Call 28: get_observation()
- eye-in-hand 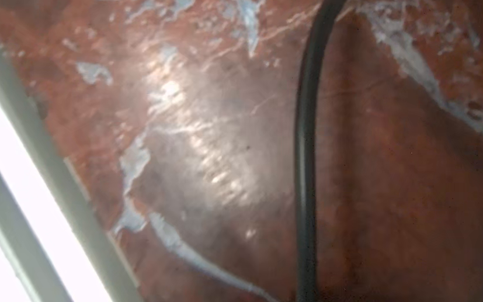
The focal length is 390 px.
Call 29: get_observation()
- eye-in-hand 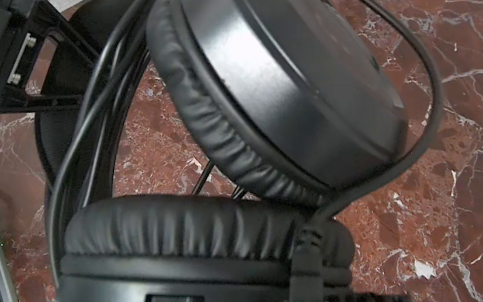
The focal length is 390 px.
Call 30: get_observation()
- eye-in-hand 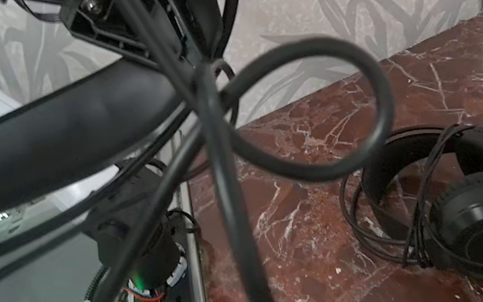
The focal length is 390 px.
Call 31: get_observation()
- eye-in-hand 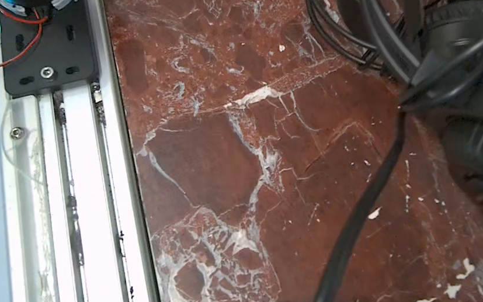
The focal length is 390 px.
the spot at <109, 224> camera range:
13.3 inches.
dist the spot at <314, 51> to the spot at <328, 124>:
2.8 inches.
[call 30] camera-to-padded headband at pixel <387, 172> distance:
19.7 inches.
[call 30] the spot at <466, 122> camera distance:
21.1 inches.
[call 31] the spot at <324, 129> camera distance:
13.9 inches.
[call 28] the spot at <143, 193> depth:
4.3 inches.
